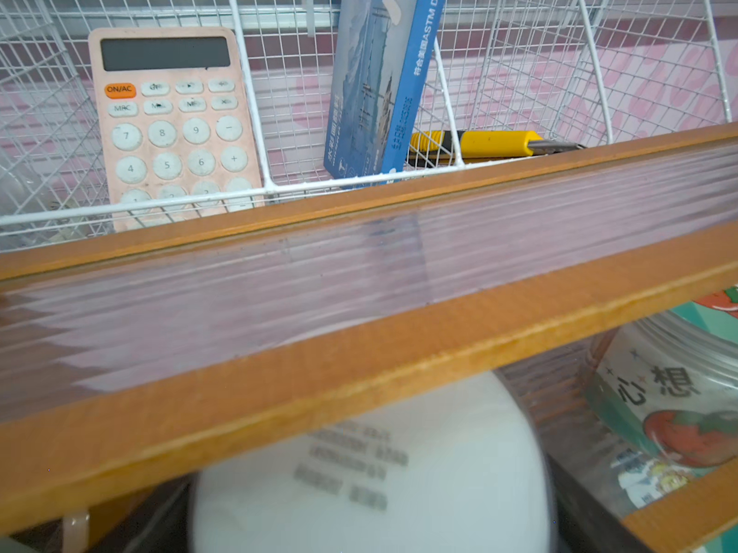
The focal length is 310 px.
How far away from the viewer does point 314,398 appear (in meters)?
0.065

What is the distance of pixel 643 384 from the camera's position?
17.0 cm

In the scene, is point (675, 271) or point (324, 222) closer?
point (675, 271)

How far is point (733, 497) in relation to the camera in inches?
6.36

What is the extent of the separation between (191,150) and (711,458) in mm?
342

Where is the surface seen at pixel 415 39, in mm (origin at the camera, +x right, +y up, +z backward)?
(23, 111, -155)

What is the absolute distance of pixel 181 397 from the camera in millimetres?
67

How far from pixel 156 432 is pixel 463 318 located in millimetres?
72

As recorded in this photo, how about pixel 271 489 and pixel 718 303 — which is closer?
pixel 271 489

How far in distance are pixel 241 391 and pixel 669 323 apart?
0.633 ft

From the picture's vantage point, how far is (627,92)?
0.360 metres

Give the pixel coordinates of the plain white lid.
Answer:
[367, 483]

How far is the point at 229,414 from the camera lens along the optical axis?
2.48 inches

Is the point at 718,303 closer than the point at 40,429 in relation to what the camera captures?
No

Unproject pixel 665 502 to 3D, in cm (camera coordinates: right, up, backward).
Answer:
(15.5, -11.0, -16.1)

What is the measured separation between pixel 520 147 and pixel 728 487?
0.693 feet

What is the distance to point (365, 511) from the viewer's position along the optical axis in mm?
62

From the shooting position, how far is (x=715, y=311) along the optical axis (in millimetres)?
148
